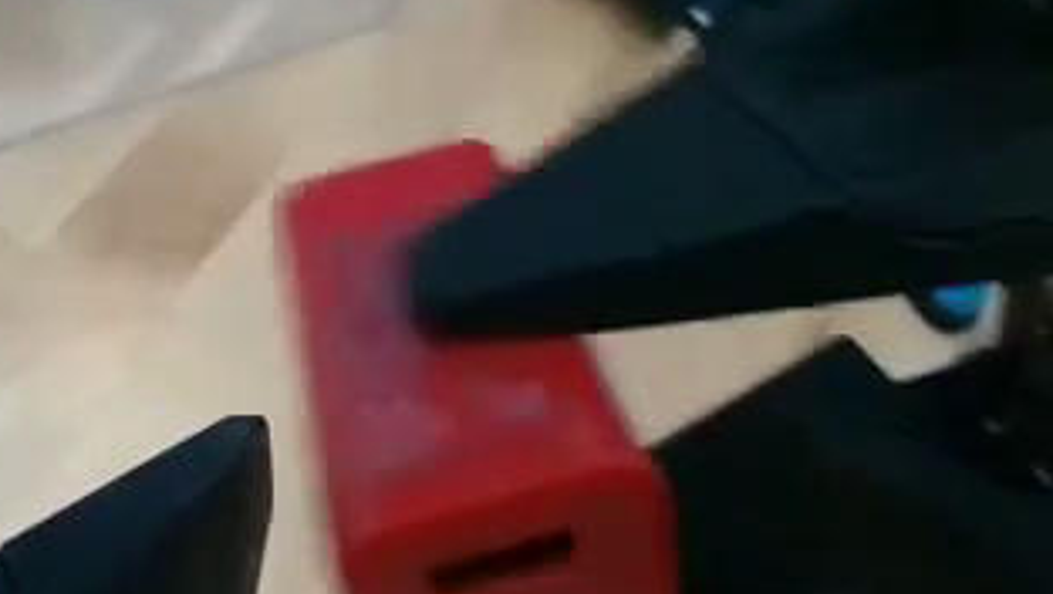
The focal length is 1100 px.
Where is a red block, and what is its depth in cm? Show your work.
Location: (491, 480)
Opposite edges: (331, 523), (627, 430)
Size in pixels = √((627 - 331)² + (523 - 430)²) = 310 px
Physical size ≈ 2.4 cm
Distance = focal length × physical size / size in pixels = 1100 × 2.4 / 310 = 8.5 cm
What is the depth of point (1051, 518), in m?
0.082
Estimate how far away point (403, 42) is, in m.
0.497
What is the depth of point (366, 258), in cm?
10.9
